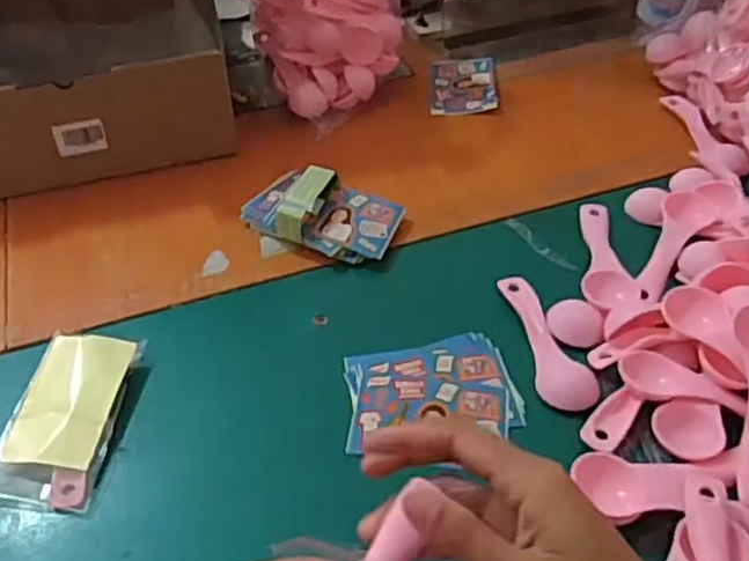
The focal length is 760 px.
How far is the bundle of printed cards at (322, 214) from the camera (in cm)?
58.8
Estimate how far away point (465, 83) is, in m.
0.730
